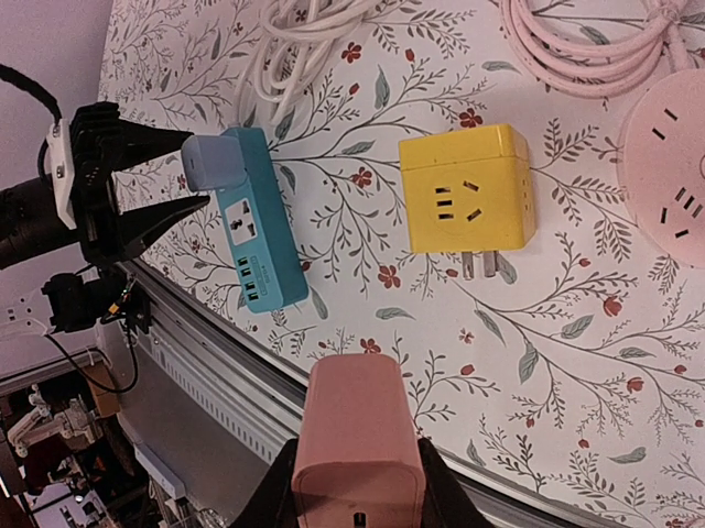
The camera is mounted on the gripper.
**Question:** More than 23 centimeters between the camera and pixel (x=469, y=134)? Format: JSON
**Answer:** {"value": false}

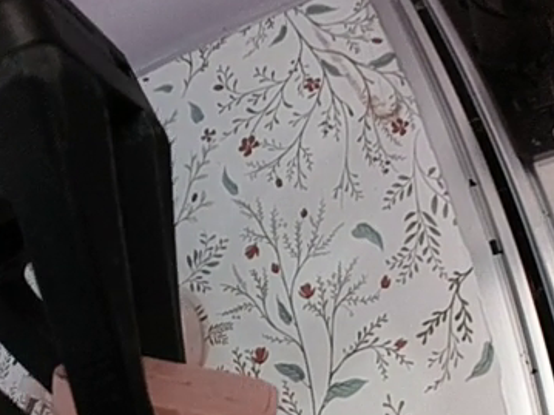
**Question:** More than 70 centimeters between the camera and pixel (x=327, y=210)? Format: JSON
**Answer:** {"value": false}

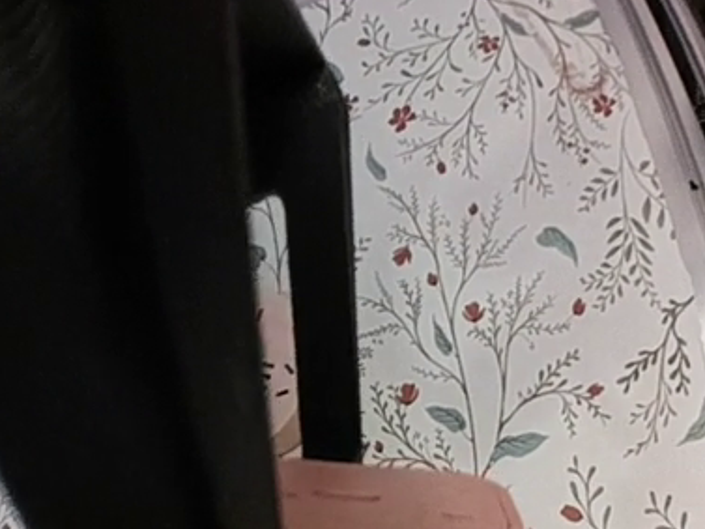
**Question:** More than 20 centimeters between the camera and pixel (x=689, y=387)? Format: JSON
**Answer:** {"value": true}

